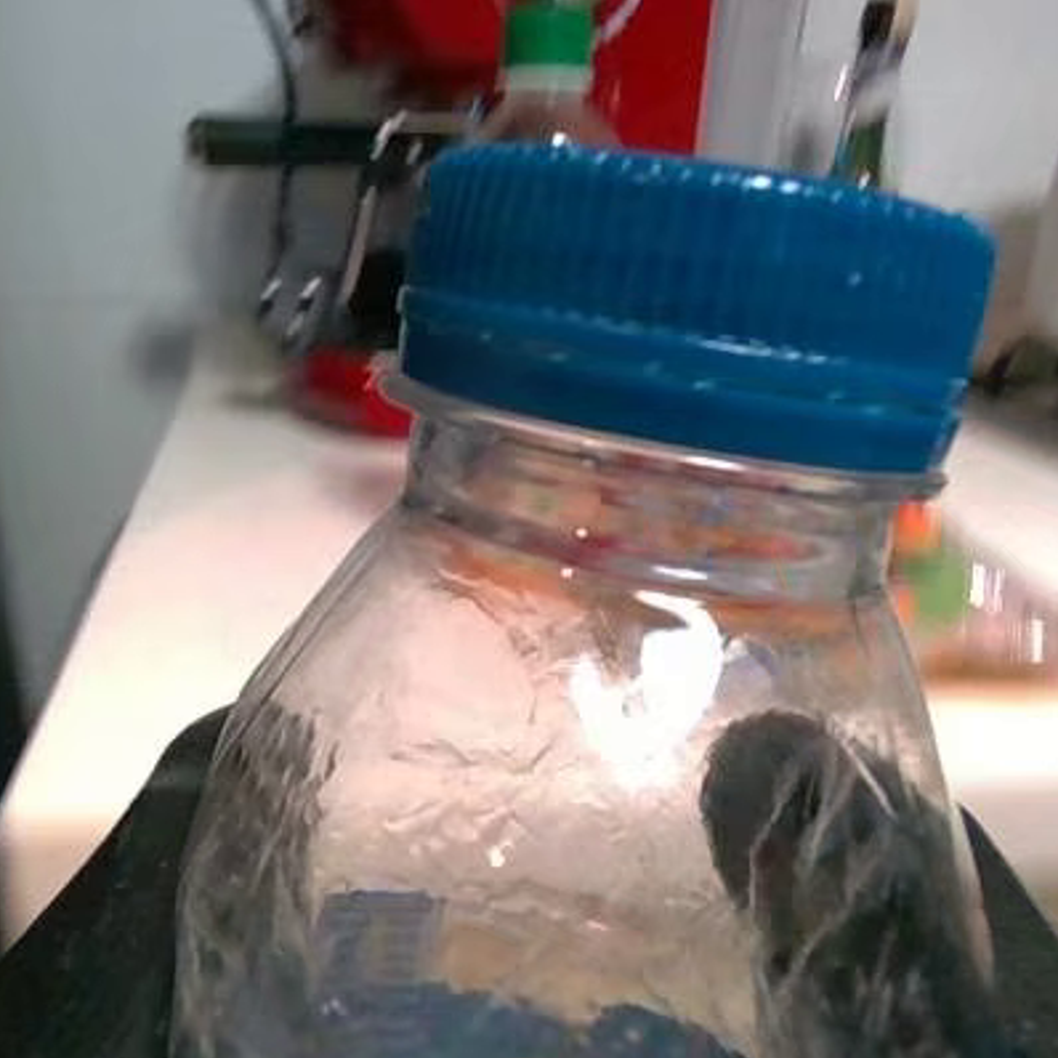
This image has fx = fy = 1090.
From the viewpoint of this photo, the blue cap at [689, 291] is 0.06 m away.
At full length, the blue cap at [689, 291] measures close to 0.03 m.
